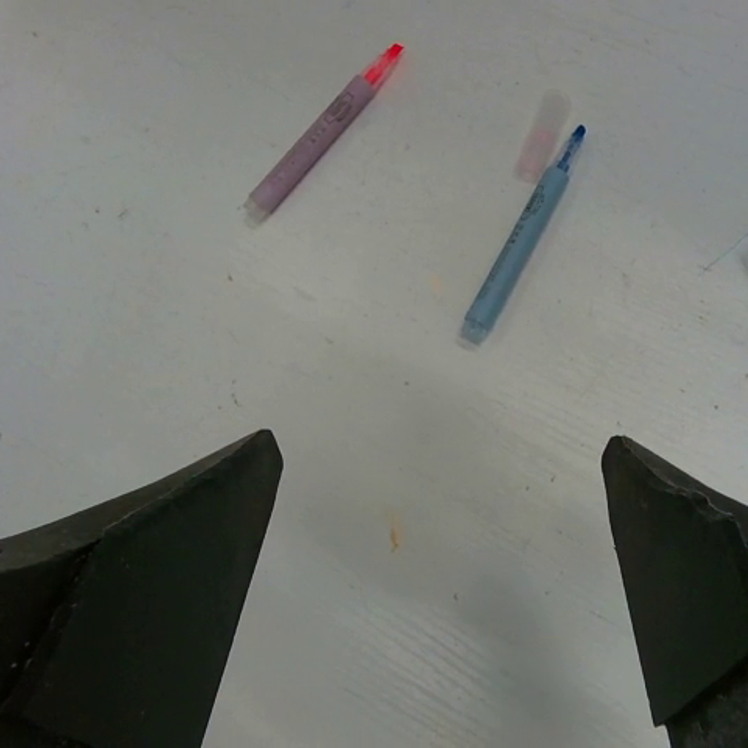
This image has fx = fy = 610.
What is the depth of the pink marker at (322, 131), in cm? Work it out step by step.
True size ≈ 10.7 cm
Endpoints: (250, 215), (400, 44)
Size in pixels = √((400 - 250)² + (215 - 44)²) = 227 px
Distance from the camera = focal length × true size / size in pixels = 610 × 10.7 / 227 = 28.8 cm
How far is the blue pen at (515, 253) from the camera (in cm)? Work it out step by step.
True size ≈ 10.6 cm
Endpoints: (468, 342), (584, 128)
Size in pixels = √((584 - 468)² + (342 - 128)²) = 243 px
Distance from the camera = focal length × true size / size in pixels = 610 × 10.6 / 243 = 26.6 cm
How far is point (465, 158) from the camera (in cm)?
27.3
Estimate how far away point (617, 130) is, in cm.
26.8
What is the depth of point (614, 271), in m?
0.253
